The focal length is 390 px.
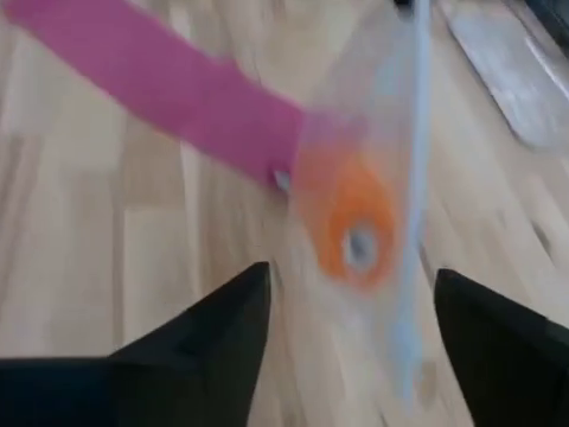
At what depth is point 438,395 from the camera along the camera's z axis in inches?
10.02

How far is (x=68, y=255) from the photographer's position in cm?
26.9

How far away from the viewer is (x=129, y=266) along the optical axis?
0.271m

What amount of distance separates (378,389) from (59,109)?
1.067 ft

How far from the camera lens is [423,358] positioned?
0.874 feet

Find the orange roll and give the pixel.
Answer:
(351, 231)

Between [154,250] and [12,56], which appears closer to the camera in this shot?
[154,250]

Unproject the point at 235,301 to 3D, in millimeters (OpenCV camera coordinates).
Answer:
(-10, 18, 80)

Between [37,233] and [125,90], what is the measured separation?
0.144 meters

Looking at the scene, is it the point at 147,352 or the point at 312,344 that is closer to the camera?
the point at 147,352

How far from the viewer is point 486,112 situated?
1.374 ft

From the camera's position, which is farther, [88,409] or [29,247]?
[29,247]

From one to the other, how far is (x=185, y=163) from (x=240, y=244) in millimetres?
85

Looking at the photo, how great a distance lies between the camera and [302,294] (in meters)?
0.278

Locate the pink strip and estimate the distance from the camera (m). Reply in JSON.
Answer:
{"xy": [164, 82], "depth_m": 0.359}

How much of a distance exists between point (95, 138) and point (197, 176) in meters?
0.085

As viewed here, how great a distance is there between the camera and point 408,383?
256 mm

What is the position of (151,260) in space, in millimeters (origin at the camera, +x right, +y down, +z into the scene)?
(-91, 32, 275)

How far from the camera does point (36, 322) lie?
0.804 feet
